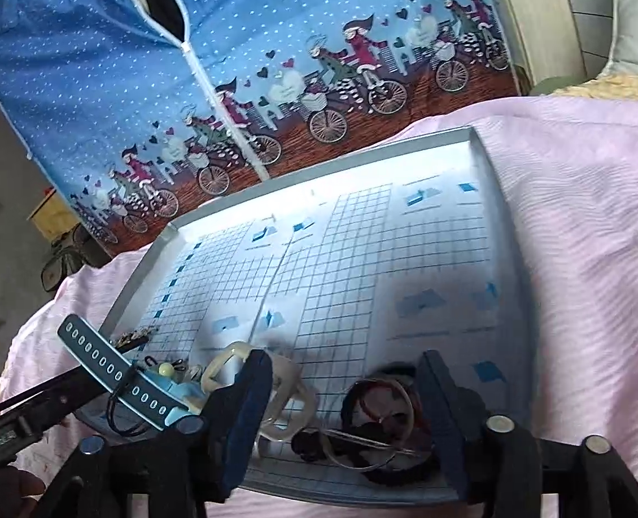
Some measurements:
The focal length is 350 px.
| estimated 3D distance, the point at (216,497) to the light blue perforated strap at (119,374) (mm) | 119 |
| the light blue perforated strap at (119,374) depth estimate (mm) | 149 |
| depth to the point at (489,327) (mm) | 153 |
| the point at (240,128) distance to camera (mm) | 857 |
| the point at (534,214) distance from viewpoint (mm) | 174 |
